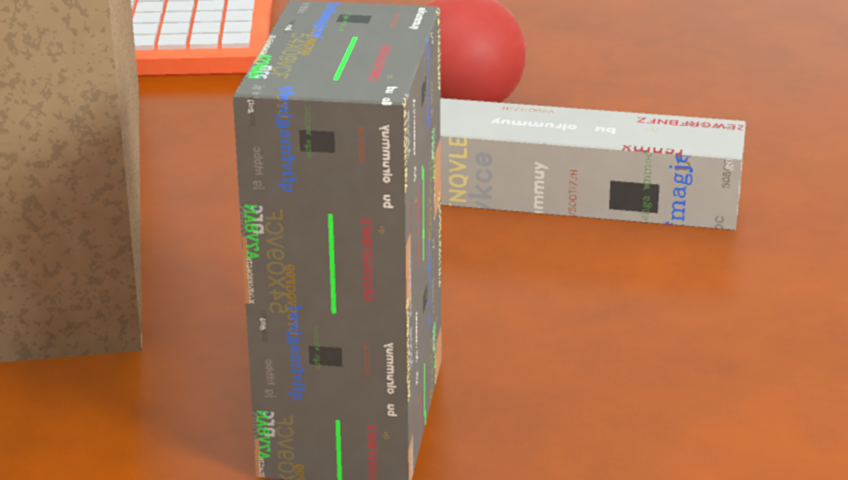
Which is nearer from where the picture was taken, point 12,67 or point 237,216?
point 12,67

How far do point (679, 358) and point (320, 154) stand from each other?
0.226m

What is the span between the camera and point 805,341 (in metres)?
0.805

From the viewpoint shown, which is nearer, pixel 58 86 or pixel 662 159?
pixel 58 86

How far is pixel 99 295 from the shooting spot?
787 mm

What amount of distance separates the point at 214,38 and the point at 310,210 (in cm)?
45.2

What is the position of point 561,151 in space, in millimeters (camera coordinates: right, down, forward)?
(68, -44, 898)

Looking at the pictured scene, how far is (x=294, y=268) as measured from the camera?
668 mm

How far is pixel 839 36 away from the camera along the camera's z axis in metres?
1.128

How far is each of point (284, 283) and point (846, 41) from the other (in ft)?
1.851

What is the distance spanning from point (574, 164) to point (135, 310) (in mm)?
238

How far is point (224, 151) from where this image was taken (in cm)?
98.5

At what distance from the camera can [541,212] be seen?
3.004ft

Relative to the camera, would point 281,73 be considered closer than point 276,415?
Yes

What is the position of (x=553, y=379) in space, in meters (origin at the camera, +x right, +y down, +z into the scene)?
(0.056, 0.060, 0.779)

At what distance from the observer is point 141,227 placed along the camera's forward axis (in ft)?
2.975

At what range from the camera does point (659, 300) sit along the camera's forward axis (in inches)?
33.01
